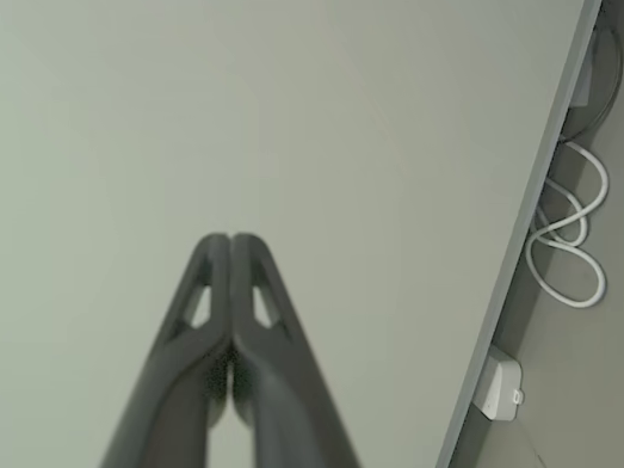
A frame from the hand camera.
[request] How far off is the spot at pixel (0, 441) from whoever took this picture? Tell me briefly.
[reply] The spot at pixel (0, 441) is at a depth of 81.0 centimetres.
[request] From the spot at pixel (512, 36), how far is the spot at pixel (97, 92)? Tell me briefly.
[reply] Between the spot at pixel (512, 36) and the spot at pixel (97, 92), the distance is 46.4 centimetres.
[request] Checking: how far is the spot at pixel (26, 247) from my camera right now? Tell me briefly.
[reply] The spot at pixel (26, 247) has a depth from the camera of 68.1 centimetres.
